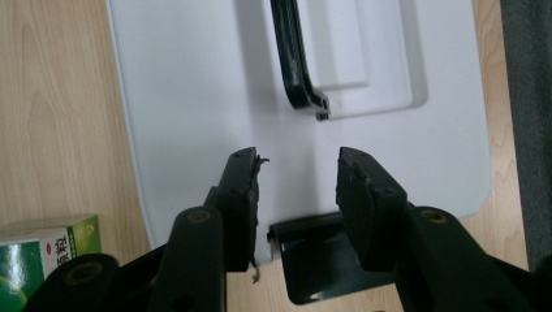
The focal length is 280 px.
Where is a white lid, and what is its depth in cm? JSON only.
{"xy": [197, 98], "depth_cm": 12.3}
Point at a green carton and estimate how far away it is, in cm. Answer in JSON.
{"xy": [46, 255], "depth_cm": 18.3}
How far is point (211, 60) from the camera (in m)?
0.123
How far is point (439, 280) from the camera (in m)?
0.052
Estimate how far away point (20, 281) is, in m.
0.177
